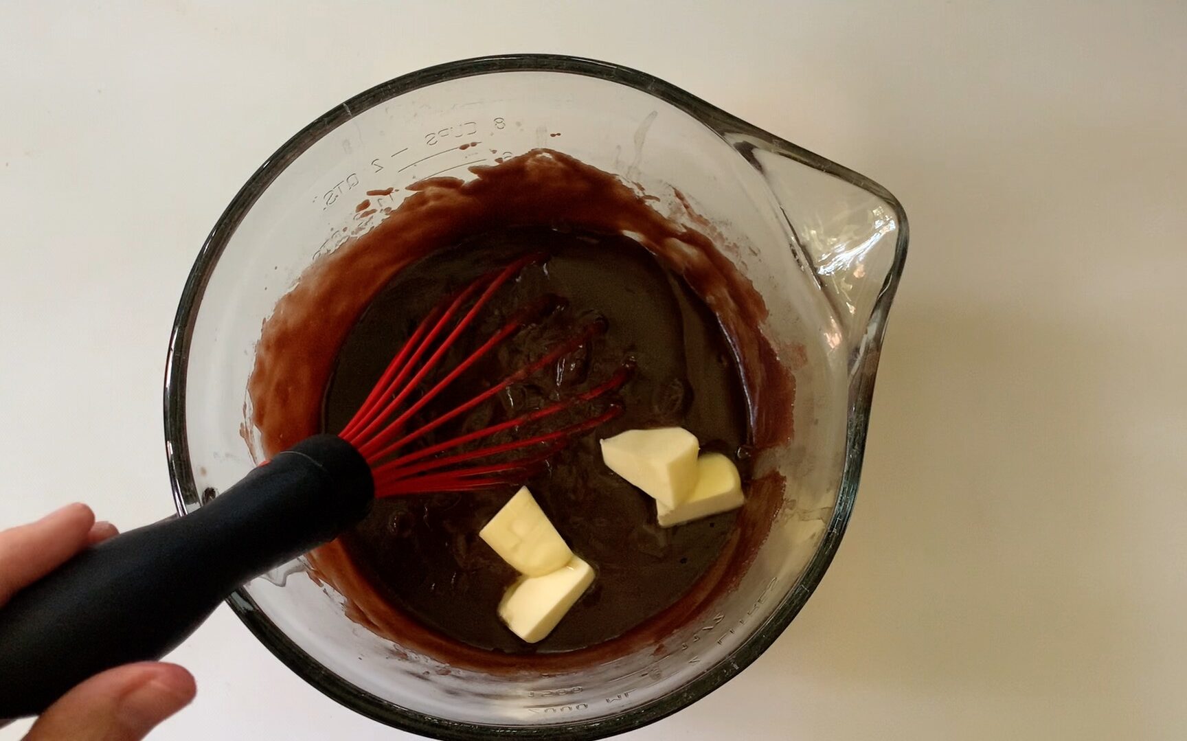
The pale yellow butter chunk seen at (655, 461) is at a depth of 11.6 in.
